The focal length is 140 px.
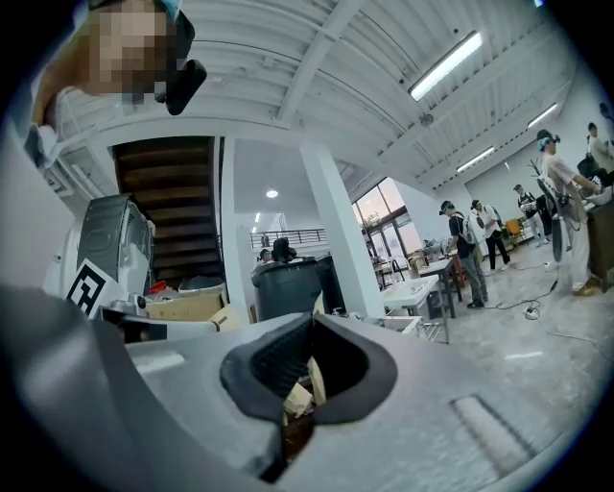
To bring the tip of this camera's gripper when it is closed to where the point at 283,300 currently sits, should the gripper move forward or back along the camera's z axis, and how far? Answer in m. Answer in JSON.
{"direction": "forward", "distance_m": 0.934}

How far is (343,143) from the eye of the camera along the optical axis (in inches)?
74.83

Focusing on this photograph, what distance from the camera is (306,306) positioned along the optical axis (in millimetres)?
1103

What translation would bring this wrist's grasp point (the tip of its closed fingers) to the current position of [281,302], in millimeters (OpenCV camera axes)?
(-200, 403, 922)

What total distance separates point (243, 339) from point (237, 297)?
92.6cm

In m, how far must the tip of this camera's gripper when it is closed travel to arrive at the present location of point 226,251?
0.96

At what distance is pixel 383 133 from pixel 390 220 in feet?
16.14

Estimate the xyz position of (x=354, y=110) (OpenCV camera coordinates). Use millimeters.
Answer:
(591, -1699, 1460)

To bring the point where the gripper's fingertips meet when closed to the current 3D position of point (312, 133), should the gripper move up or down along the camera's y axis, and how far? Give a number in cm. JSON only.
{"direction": "up", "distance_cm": 134.1}

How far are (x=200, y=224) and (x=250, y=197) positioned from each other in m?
4.67

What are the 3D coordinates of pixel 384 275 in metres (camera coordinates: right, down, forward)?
(2.485, 1.120, 4.409)

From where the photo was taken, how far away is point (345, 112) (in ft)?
4.85

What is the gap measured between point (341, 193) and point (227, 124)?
1.32 metres

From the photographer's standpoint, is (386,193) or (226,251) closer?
(226,251)

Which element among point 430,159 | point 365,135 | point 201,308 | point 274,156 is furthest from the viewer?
point 274,156

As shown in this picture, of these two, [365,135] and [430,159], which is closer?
[365,135]

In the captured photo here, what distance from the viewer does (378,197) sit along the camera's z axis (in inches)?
251.99

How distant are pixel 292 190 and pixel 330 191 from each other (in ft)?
18.58

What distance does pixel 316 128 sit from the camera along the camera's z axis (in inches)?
62.76

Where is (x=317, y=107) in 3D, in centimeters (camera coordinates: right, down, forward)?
(9.5, -160.0, 135.6)

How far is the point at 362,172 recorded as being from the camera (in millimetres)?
6121

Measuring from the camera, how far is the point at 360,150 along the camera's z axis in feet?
6.87

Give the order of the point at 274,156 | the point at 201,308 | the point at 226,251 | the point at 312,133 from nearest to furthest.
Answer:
the point at 201,308 → the point at 226,251 → the point at 312,133 → the point at 274,156

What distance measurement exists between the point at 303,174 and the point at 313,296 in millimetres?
5598

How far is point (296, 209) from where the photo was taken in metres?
7.28

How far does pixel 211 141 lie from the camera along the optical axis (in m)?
1.26

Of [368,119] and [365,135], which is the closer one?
[368,119]
